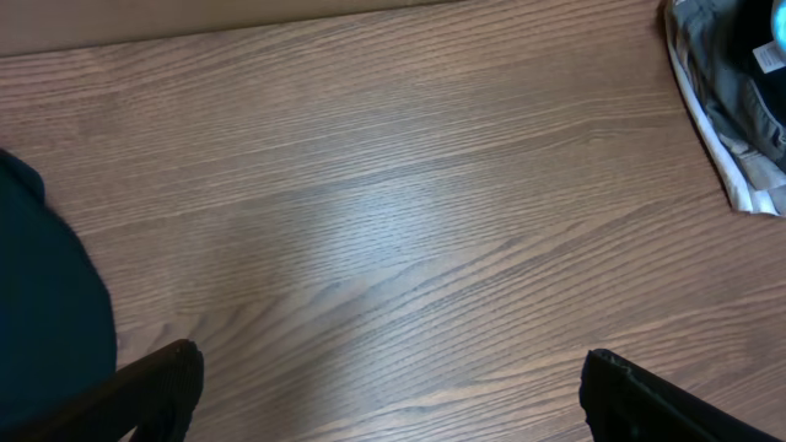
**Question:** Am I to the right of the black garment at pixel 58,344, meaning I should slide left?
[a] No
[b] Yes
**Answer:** b

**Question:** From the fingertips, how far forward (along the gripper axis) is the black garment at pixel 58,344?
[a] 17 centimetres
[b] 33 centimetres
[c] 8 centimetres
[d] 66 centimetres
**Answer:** a

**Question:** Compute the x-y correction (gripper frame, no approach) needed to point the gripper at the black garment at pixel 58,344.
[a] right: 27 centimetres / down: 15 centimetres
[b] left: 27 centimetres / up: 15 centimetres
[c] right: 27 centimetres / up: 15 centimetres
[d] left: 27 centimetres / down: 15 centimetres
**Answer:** d

